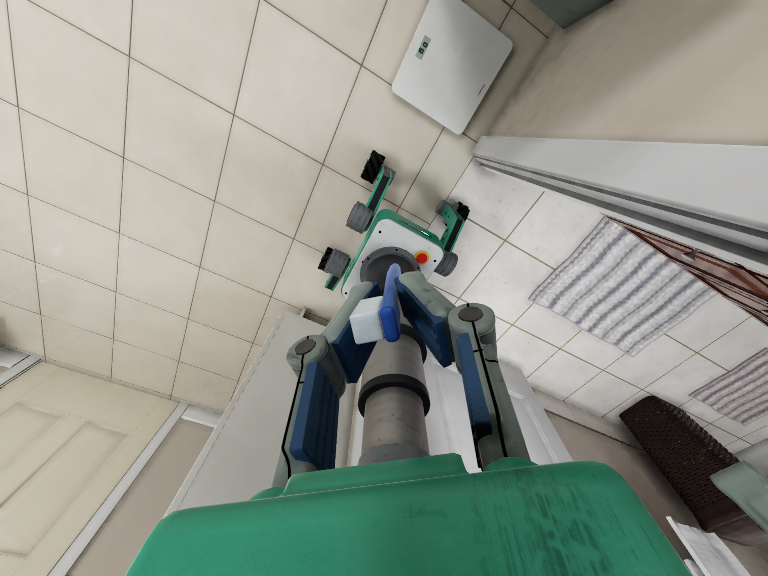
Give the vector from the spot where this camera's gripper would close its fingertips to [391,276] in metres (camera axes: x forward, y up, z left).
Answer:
(0.042, 0.016, -0.001)

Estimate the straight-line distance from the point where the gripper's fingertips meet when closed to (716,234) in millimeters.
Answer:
412

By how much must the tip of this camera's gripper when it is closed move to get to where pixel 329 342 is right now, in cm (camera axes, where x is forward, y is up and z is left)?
(-2.9, -1.0, 2.3)

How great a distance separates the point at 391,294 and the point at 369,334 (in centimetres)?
2.2

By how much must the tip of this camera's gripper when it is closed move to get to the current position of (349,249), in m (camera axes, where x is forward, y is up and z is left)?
(1.140, 0.188, 0.164)

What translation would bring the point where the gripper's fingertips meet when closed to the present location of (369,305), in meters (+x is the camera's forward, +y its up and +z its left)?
(-0.030, 0.003, 0.009)

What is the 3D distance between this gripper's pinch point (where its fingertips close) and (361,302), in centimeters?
2.5

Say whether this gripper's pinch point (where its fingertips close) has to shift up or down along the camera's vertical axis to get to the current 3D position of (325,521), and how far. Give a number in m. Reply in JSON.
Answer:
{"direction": "down", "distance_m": 0.023}

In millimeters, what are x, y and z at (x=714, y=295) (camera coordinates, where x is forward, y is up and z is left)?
(1360, -37, -1647)

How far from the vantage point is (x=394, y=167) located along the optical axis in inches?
42.97

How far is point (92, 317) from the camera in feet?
4.832

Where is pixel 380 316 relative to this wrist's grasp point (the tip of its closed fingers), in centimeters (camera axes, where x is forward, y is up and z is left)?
(-4.1, 0.0, 0.5)

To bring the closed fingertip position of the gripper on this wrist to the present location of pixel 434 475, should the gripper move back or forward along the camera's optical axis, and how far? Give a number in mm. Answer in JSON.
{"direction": "back", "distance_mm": 83}

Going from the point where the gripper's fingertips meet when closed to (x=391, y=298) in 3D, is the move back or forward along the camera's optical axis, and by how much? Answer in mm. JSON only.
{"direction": "back", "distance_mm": 30}

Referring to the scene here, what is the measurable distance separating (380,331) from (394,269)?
0.387 feet

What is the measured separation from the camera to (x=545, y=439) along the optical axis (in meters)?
1.203

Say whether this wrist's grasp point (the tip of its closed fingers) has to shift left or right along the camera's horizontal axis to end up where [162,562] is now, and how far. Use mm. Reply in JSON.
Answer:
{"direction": "left", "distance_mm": 35}

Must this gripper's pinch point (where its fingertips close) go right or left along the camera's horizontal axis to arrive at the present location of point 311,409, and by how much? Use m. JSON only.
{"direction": "left", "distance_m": 0.024}

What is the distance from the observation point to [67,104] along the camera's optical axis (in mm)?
996
